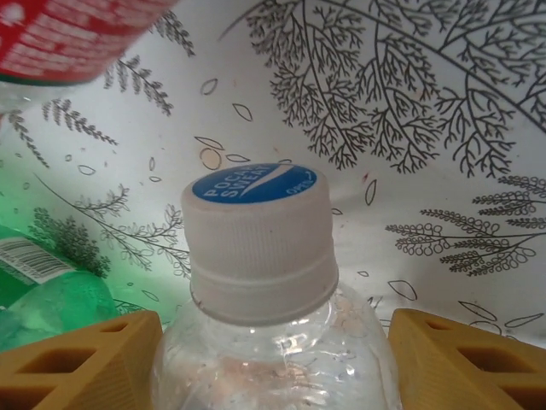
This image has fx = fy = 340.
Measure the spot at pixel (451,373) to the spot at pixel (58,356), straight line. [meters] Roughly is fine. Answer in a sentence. Between the spot at pixel (451,373) and the spot at pixel (58,356), the distance is 0.08 m.
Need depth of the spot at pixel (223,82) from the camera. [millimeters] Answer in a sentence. From where the picture was taken, the spot at pixel (223,82) is about 93 mm away.
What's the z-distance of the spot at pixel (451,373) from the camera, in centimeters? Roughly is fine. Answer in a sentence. The distance between the lens and the spot at pixel (451,373) is 6 cm.
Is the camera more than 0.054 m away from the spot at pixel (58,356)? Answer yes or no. yes
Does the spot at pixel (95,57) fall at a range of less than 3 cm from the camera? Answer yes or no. no
